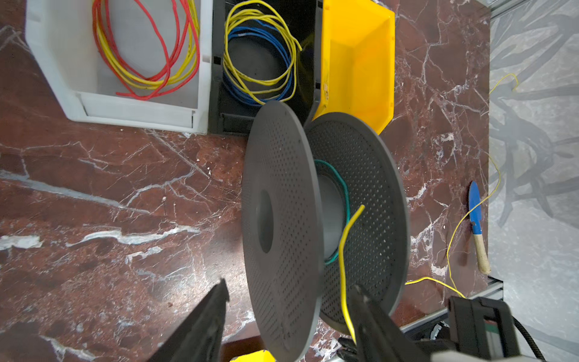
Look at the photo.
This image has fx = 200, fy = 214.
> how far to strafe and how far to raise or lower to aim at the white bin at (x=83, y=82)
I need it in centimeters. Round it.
left 19 centimeters, up 8 centimeters
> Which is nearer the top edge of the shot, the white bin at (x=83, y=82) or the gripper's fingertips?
the white bin at (x=83, y=82)
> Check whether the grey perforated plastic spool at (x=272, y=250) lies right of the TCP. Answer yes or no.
no
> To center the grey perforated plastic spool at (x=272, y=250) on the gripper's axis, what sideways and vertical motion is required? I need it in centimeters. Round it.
left 1 centimeter, down 3 centimeters
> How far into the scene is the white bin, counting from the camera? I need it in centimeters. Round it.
19 centimeters
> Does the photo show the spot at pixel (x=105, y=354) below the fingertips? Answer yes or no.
yes
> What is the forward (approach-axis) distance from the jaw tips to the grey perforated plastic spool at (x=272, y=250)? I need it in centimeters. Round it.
6 centimeters
